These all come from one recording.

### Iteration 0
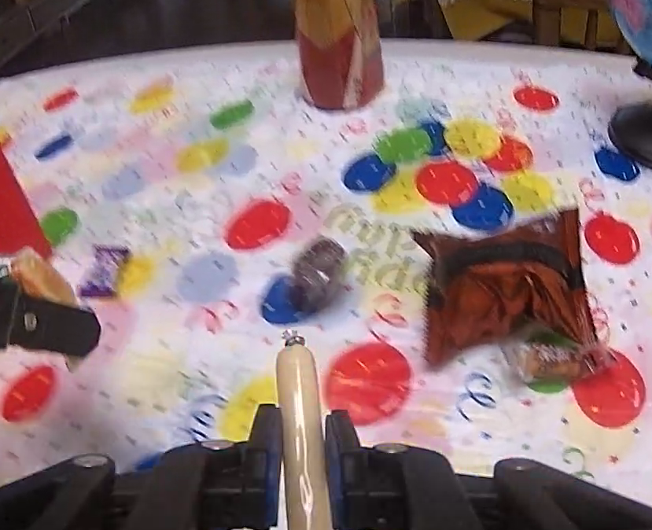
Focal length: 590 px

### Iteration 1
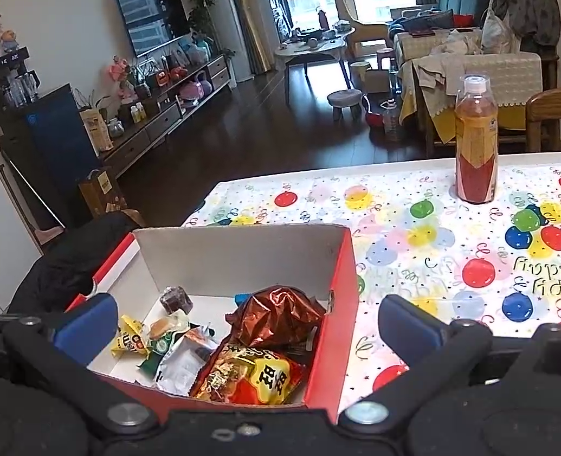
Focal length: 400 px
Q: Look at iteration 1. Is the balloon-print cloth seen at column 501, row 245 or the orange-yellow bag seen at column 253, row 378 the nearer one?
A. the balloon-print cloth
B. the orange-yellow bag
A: B
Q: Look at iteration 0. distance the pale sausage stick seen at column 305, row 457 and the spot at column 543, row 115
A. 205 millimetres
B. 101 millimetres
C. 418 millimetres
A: C
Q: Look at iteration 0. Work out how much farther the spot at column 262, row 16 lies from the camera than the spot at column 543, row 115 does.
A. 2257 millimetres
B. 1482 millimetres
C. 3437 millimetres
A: A
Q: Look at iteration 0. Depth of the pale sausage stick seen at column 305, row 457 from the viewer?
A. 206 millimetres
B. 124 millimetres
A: B
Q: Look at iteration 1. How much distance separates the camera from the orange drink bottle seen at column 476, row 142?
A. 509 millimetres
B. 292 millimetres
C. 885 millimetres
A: A
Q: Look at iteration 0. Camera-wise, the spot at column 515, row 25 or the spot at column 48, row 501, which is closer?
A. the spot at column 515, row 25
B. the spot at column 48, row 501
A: B
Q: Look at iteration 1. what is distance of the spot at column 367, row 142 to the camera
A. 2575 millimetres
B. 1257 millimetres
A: A
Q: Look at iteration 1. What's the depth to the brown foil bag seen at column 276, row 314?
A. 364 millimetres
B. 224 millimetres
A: A
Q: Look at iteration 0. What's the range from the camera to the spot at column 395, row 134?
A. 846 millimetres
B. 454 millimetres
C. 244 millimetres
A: B
